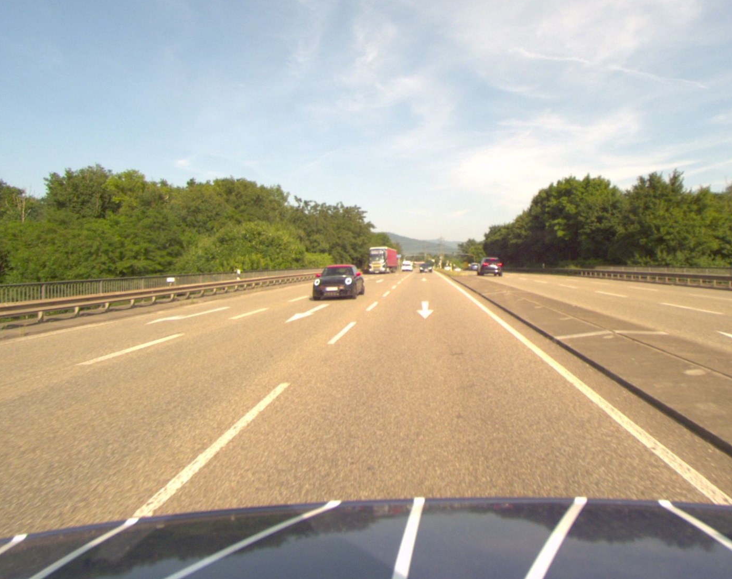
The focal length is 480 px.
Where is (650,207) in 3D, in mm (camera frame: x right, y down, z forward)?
(27095, -7712, 41962)

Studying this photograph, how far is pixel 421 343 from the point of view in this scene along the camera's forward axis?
929cm

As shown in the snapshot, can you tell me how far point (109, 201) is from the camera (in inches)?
3166

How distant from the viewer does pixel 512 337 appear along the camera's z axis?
951 cm

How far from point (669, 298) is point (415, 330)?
1250 centimetres

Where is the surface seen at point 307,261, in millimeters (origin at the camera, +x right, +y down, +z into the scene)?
(-5907, -3079, 52663)

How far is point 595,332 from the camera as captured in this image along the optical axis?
8625 millimetres

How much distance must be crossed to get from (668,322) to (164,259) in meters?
51.6

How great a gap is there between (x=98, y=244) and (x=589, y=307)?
1949 inches

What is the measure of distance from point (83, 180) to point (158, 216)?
101 ft

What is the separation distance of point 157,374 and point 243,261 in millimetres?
38747

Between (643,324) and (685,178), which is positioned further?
(685,178)

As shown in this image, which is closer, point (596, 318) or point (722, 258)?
point (596, 318)

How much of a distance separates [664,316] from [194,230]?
66.6 m

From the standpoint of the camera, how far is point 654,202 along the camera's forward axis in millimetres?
42166

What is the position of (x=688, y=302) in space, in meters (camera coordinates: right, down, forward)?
(11.67, 0.47, 16.02)

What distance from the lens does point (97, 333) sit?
1334cm

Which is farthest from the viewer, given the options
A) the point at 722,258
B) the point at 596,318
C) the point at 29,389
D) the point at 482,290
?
the point at 722,258

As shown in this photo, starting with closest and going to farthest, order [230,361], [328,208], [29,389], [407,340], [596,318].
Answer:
[29,389] < [230,361] < [407,340] < [596,318] < [328,208]

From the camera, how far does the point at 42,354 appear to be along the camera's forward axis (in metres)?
10.5

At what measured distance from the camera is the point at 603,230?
50975 millimetres

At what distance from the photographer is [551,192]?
59.5m

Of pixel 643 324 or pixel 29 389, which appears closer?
pixel 29 389
